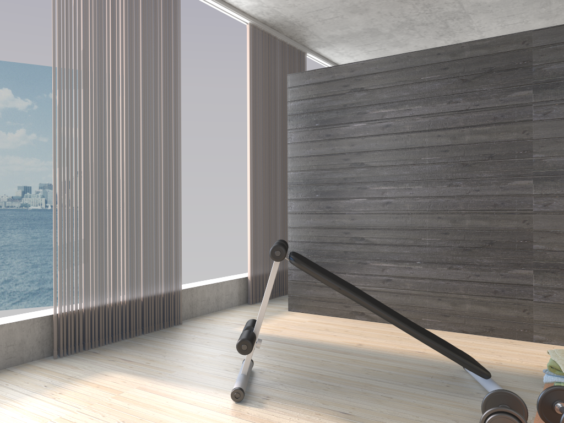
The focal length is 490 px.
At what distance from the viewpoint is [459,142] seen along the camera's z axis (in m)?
3.61

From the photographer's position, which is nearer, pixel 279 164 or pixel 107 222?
pixel 107 222

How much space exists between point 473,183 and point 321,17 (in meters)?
2.26

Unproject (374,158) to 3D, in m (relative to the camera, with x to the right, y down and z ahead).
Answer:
(0.75, -0.43, 3.97)

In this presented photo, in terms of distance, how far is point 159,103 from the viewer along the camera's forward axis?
3.75 metres

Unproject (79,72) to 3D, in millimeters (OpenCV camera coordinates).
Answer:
(-1312, -899, 3157)

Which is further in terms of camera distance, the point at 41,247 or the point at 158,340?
the point at 41,247

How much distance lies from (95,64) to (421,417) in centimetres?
287

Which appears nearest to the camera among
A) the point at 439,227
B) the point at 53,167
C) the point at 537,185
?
the point at 53,167

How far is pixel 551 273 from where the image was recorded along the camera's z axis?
329cm

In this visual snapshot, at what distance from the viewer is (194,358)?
302 cm

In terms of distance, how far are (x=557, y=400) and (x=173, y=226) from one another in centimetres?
282

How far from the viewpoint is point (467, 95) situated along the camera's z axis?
11.7 ft

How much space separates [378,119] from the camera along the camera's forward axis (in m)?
3.95

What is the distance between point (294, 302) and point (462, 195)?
1.73m

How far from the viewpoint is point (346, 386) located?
2.53 metres

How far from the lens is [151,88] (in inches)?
145

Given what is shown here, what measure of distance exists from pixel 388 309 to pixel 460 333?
1372mm

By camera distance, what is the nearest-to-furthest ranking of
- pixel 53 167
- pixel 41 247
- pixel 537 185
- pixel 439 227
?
pixel 53 167 → pixel 537 185 → pixel 439 227 → pixel 41 247

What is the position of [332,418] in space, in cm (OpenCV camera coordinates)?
(22, 91, 214)

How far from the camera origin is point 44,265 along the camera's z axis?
2978cm

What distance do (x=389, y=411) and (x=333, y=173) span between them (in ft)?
7.59
